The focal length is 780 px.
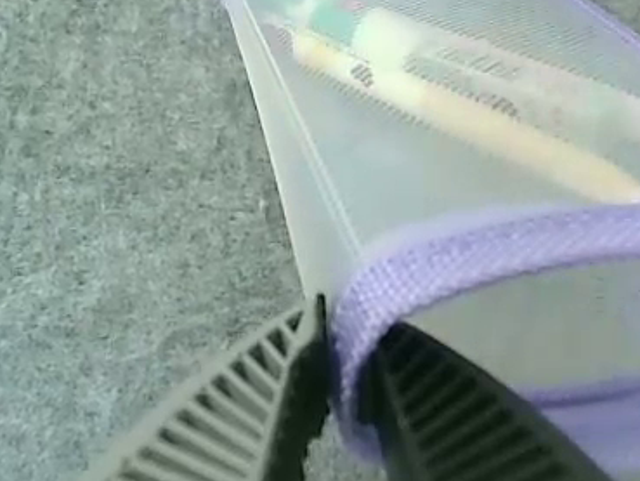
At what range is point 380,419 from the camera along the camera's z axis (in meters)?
0.12

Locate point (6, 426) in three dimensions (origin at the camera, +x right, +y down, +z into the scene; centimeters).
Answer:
(-10.1, 6.0, 27.0)

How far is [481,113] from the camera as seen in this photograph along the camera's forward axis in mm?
202

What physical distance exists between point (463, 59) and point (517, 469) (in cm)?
15.5

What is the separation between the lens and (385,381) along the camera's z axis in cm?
11.5

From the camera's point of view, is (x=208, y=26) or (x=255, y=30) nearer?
(x=255, y=30)

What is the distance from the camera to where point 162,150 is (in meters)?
0.28

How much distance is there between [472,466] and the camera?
9.4cm

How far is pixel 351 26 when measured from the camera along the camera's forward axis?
236 mm

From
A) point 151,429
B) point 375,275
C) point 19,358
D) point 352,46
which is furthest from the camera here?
point 19,358

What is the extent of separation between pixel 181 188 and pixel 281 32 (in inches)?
2.84

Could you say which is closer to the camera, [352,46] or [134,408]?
[352,46]

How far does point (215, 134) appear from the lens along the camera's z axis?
0.927 feet

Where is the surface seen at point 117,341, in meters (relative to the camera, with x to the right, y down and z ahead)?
(-0.068, 0.034, 0.275)

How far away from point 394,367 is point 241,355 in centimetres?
2.3

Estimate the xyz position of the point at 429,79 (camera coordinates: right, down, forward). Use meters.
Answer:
(0.030, -0.045, 0.215)

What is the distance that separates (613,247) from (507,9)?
0.16 m

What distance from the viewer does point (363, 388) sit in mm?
124

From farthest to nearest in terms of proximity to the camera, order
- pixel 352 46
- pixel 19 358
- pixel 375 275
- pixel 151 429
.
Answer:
1. pixel 19 358
2. pixel 352 46
3. pixel 375 275
4. pixel 151 429

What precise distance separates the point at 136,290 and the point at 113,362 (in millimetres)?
24

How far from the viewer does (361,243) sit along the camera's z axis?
0.432 ft

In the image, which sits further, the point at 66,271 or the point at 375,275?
the point at 66,271
